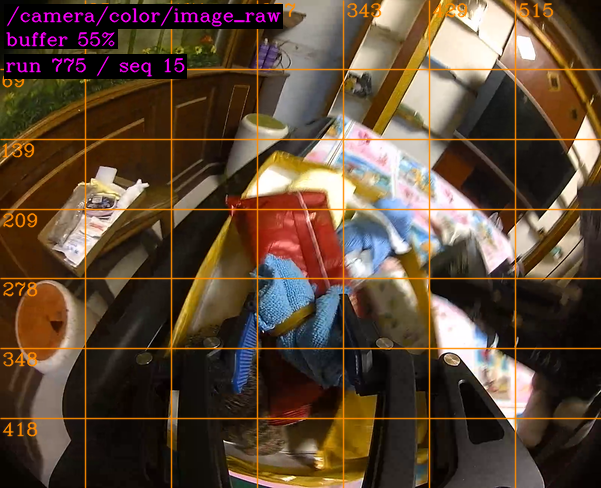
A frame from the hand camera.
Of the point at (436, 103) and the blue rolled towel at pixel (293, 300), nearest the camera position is the blue rolled towel at pixel (293, 300).
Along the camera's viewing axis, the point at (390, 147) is 55.2 cm out.
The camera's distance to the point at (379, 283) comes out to 16.0 cm.
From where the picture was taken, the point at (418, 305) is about 19.4 cm away.
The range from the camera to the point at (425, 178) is 53.6 cm.
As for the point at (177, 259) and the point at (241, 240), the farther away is the point at (177, 259).
